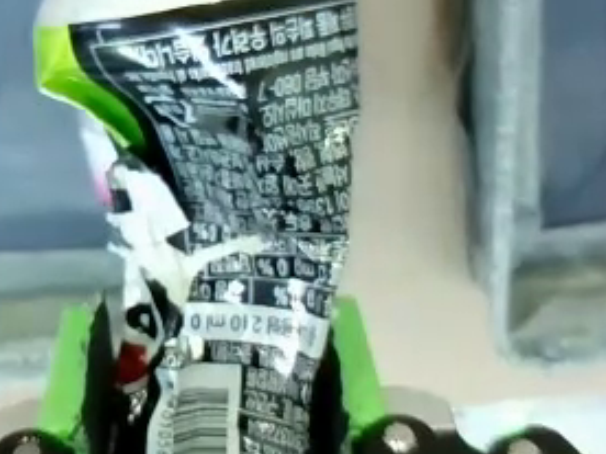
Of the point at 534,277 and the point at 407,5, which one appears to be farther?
the point at 534,277

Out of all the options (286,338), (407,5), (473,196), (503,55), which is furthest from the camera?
(473,196)

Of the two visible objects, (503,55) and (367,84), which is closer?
(503,55)

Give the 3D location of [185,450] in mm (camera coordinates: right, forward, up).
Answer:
(-16, 115, -33)

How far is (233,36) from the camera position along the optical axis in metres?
0.10

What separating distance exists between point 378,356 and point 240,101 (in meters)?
0.36

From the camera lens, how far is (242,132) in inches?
4.24

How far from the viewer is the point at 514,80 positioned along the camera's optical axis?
0.28m

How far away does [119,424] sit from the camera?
126 mm

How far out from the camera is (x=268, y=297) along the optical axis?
115 millimetres

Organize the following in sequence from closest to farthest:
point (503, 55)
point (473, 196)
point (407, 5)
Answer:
point (503, 55) < point (407, 5) < point (473, 196)

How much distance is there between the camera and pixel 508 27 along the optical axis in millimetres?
270

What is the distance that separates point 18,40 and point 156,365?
0.875 ft

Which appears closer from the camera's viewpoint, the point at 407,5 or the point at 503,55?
the point at 503,55

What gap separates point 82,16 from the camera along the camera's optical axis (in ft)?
0.34

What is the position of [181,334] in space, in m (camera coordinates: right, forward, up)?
(-0.018, 0.117, -0.016)

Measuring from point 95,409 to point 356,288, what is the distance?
312mm

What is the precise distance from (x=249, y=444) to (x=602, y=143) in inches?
12.47

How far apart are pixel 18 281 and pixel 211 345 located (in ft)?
1.05

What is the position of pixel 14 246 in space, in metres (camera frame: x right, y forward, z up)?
(-0.149, 0.400, -0.012)

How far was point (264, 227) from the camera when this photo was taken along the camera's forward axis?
0.11m

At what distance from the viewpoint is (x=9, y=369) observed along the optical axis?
0.35 m

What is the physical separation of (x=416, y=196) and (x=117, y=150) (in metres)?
0.30
